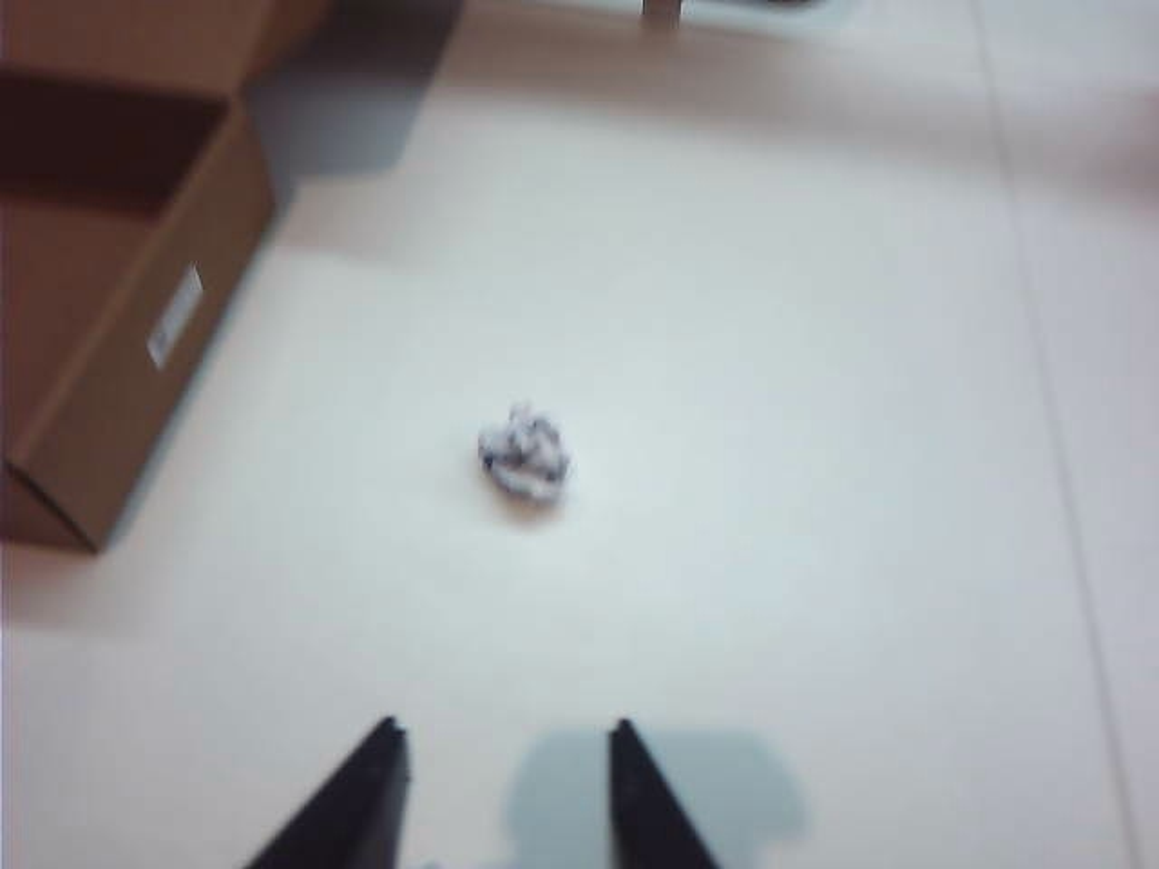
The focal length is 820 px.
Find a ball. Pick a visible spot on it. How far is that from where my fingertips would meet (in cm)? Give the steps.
Where the fingertips would meet: at (512, 752), depth ≈ 9.6 cm
Ball: at (522, 455), depth ≈ 30.5 cm
Forward = object depth - fingertip depth = 30.5 - 9.6 = 20.9 cm
Right of the fingertips ≈ -1.6 cm
Down from the fingertips ≈ -2.8 cm
Distance = √(forward² + right² + down²) = √(20.9² + (-1.6)² + (-2.8)²) = 21.1 cm
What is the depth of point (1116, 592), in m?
0.307
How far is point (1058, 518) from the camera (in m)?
0.324
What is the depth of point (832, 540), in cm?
31.3
